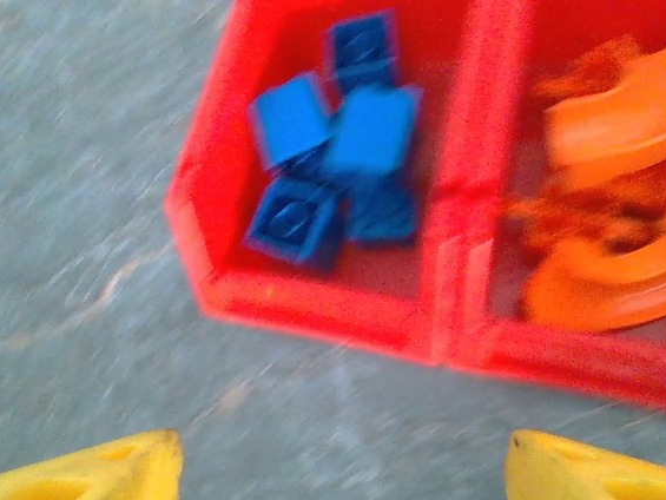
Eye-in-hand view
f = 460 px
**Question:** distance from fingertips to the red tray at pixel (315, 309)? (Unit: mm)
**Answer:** 116 millimetres

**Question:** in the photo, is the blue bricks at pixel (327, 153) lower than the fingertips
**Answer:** no

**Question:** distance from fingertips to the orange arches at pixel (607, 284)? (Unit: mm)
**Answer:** 134 millimetres

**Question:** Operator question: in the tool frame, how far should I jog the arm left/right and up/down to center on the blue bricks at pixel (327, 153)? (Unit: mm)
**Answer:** left: 8 millimetres, then up: 33 millimetres

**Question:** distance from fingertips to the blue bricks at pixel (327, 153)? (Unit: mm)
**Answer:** 145 millimetres

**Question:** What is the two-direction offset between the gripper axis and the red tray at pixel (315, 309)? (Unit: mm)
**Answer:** left: 13 millimetres, then down: 30 millimetres

